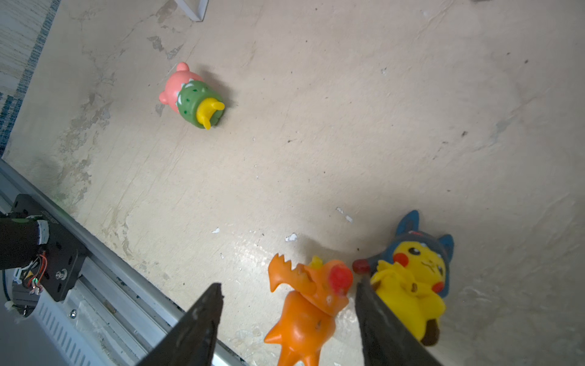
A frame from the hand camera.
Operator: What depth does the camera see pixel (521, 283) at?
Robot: 0.128 m
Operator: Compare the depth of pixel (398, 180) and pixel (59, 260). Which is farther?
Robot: pixel (59, 260)
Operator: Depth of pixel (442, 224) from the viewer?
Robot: 0.146 m
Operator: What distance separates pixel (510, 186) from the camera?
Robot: 0.136 m
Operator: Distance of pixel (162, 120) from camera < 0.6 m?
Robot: yes
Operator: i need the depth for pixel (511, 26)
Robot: 0.148 m
